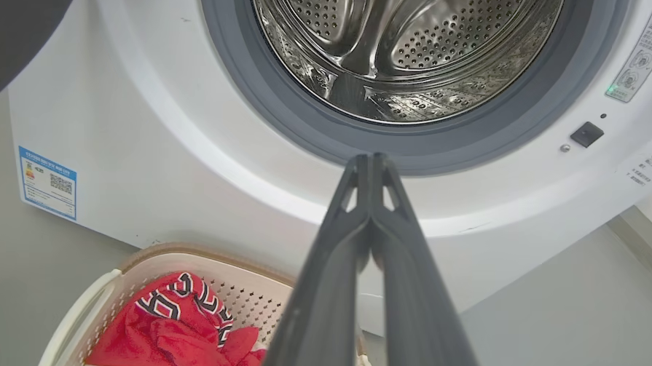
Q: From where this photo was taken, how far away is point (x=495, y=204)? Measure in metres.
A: 0.392 m or so.
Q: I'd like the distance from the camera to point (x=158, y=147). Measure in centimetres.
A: Looks like 40.6 cm.
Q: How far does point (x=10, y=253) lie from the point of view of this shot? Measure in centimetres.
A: It's roughly 52.0 cm from the lens.
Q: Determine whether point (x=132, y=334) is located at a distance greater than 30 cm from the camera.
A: yes
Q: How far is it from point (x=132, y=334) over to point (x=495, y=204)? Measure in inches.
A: Somewhere around 16.4 in.
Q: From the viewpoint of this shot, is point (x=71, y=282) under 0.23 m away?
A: no
